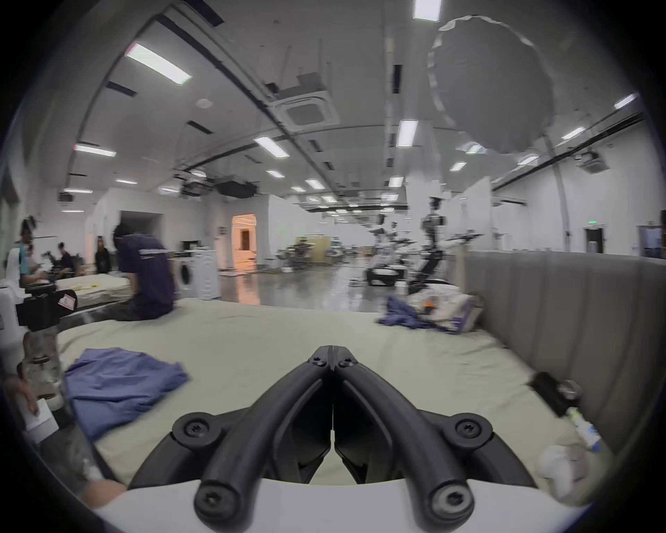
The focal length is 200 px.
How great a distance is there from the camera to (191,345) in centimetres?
59.7

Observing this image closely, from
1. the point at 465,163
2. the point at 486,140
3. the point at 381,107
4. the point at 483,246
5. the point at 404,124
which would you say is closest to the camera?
the point at 486,140

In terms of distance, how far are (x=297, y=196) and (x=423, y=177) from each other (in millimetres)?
5184

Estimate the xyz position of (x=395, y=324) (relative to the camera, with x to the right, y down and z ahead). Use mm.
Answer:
(294, 273, 873)

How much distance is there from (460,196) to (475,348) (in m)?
3.33

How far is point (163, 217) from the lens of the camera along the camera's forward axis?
510.9 cm

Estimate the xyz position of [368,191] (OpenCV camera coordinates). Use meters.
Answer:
(1.516, -3.180, 7.853)

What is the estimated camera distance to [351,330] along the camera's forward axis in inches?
32.88

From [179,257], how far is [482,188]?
4730mm

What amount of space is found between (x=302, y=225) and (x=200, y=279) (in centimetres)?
580.5

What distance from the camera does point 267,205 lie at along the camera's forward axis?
7072 mm

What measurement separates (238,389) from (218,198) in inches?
339.67

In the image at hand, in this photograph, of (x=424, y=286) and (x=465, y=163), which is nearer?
(x=424, y=286)

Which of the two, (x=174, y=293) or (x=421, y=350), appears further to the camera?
(x=174, y=293)

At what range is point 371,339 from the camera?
2.434ft

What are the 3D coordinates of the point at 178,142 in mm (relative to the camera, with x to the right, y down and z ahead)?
(-5616, -4533, 4764)

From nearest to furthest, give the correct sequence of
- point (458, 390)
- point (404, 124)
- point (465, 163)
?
point (458, 390)
point (404, 124)
point (465, 163)

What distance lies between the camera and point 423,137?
521.3 cm

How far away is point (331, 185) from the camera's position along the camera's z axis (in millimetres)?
8014

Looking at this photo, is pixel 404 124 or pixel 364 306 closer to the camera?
pixel 364 306

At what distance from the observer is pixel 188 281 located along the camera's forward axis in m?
2.64

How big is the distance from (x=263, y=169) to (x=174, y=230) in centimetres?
428.9

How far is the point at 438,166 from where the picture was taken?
5208 millimetres
